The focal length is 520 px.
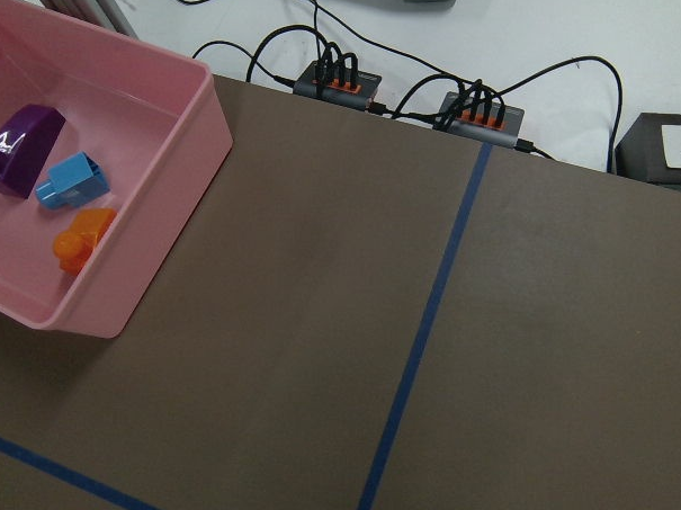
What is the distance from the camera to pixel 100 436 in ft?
1.43

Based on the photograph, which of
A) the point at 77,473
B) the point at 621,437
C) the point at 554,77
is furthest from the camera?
the point at 554,77

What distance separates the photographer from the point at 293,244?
47.8cm

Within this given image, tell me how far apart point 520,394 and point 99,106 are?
0.50 metres

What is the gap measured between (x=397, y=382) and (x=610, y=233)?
228mm

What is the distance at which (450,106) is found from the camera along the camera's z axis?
54.6 cm

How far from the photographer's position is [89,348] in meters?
0.46

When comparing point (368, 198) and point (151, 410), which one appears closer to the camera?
point (151, 410)

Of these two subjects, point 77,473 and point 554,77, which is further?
point 554,77

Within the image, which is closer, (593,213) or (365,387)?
(365,387)

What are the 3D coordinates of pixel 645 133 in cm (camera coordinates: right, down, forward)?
(31.2, -12.4, 52.7)

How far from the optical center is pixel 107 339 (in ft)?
1.52

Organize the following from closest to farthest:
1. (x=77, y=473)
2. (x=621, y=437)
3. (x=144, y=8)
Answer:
1. (x=621, y=437)
2. (x=77, y=473)
3. (x=144, y=8)

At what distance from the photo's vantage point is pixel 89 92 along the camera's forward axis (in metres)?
0.56

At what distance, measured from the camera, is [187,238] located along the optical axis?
490mm

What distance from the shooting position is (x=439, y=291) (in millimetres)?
451

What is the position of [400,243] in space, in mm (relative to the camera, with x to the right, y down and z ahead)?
(54, -10, 469)

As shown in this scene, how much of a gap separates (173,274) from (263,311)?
0.09m

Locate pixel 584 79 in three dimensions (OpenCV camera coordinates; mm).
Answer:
(298, -214, 630)

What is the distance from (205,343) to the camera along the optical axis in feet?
1.49

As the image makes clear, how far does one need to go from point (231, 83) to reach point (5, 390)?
35.9 centimetres

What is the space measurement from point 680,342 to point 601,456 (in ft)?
0.38

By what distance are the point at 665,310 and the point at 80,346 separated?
1.651 ft
